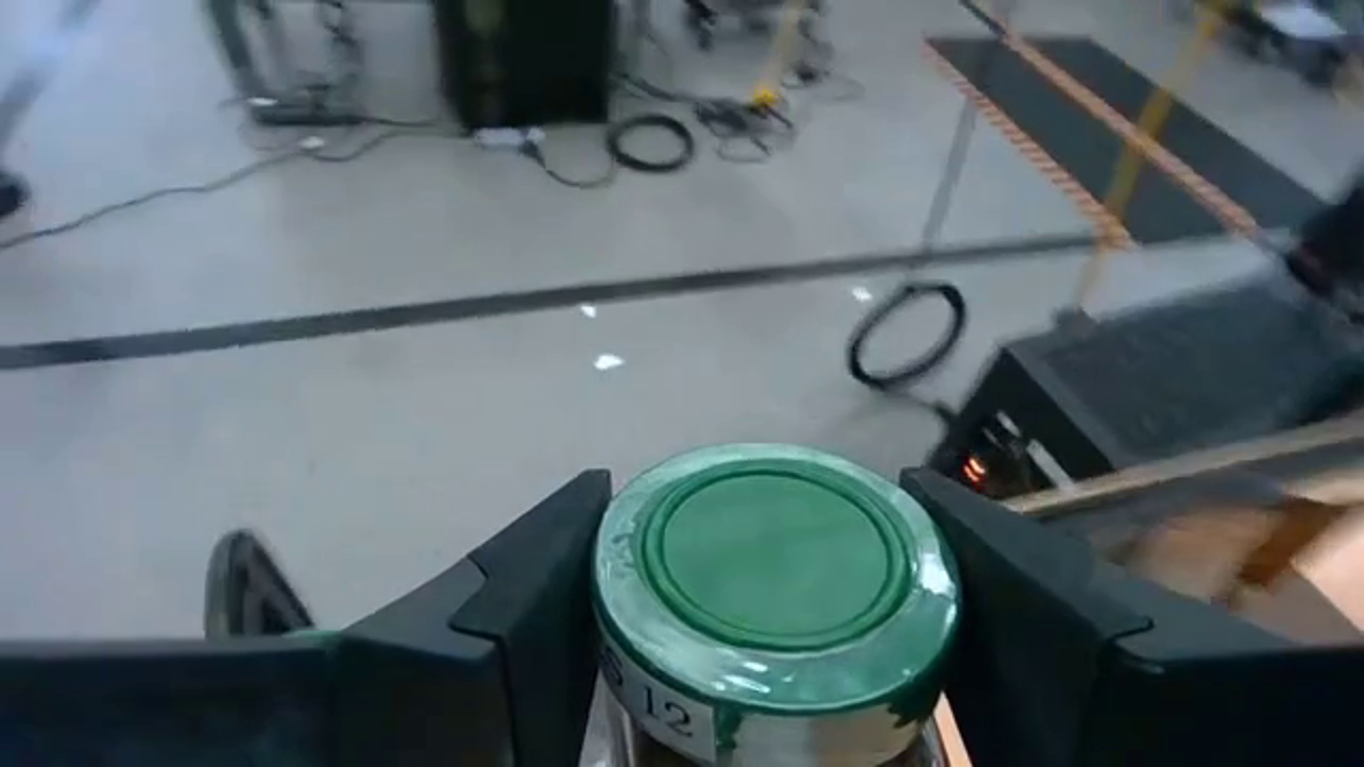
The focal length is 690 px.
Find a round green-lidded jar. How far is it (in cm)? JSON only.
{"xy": [774, 572], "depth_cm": 8.3}
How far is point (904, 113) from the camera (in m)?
2.459
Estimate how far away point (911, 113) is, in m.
2.466
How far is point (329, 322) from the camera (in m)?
1.545
